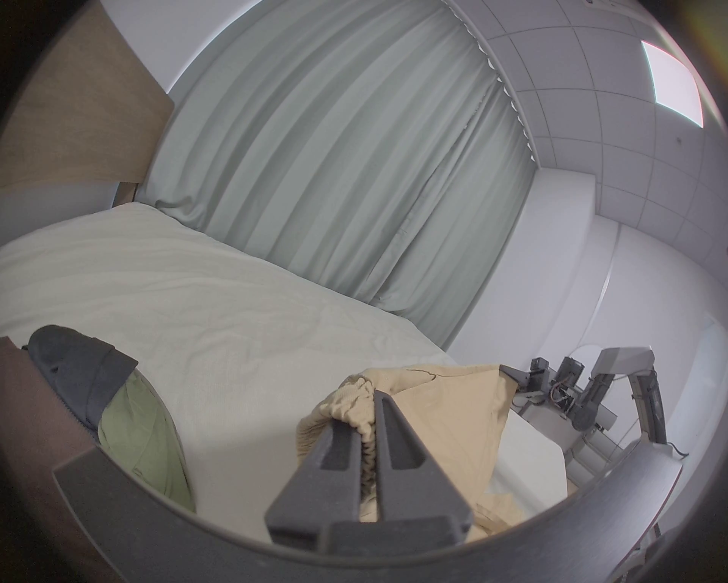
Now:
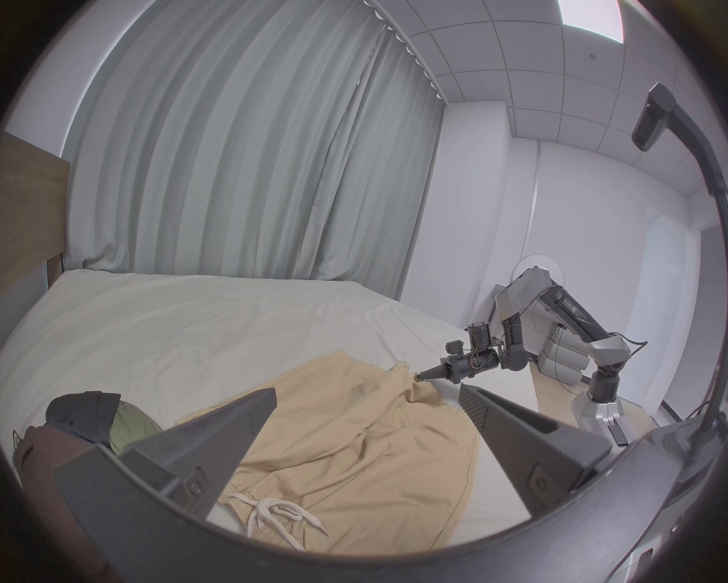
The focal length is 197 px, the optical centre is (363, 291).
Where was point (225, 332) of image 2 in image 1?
[283, 332]
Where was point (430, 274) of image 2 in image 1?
[484, 336]
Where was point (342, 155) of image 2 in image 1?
[436, 193]
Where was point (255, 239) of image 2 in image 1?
[332, 248]
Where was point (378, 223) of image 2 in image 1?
[450, 270]
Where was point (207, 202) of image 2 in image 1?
[299, 196]
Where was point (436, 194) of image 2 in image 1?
[512, 256]
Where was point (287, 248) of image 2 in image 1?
[358, 266]
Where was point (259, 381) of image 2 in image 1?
[312, 406]
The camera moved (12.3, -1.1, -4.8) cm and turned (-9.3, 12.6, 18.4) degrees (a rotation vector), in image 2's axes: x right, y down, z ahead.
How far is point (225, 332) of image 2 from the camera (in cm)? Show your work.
In image 1: (283, 332)
Lens distortion: too large to triangulate
Depth ≈ 47.7 cm
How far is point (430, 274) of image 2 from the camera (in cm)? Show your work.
In image 1: (484, 336)
Lens distortion: too large to triangulate
Depth ≈ 219.2 cm
